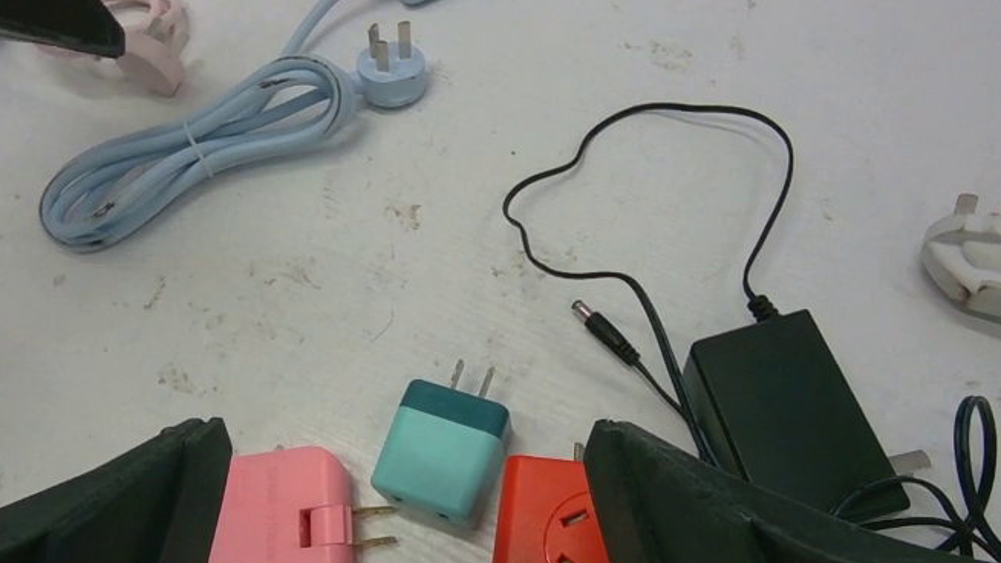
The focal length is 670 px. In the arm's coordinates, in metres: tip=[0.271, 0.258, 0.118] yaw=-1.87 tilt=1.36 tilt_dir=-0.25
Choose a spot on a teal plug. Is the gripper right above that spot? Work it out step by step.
Teal plug: at (449, 435)
Spot straight below the gripper: (462, 531)
Offset right in the image ≈ -0.003 m
Offset up in the image ≈ 0.033 m
Image right, in the arm's axes = (cos(yaw), sin(yaw)) = (cos(-1.87), sin(-1.87)) = (-0.295, -0.956)
Image up, in the arm's axes = (-sin(yaw), cos(yaw)) = (0.956, -0.295)
Move = offset right × image right + offset up × image up = -0.003 × (-0.295, -0.956) + 0.033 × (0.956, -0.295) = (0.032, -0.007) m
Target = tip + move = (0.271, 0.258) + (0.032, -0.007) = (0.303, 0.251) m
Length of the move = √(0.032² + (-0.007)²) = 0.033 m
Lined up (within 0.02 m)? 0.033 ≥ 0.02, so no
